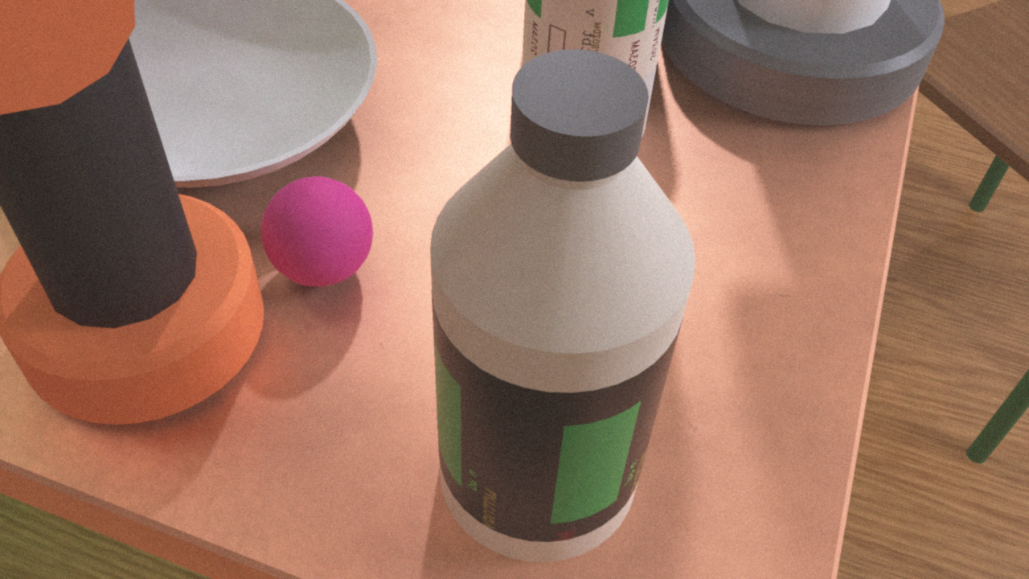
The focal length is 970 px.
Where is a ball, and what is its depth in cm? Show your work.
Position in the image: (317, 232)
Edge pixels: (260, 231), (372, 231)
Size in the image = 372 - 260 = 112 px
Physical size ~ 4.2 cm
Distance = focal length * physical size / size in the image = 970 * 4.2 / 112 = 36.4 cm
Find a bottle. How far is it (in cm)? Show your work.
Position in the image: (555, 314)
Edge pixels: (433, 310), (686, 301)
Size in the image = sqrt((686 - 433)**2 + (310 - 301)**2) = 253 px
Physical size ~ 6.4 cm
Distance = focal length * physical size / size in the image = 970 * 6.4 / 253 = 24.5 cm
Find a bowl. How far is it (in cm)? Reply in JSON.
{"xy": [249, 80], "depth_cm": 46.3}
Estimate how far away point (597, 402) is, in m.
0.246
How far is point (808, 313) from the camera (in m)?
0.388
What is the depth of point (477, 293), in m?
0.231
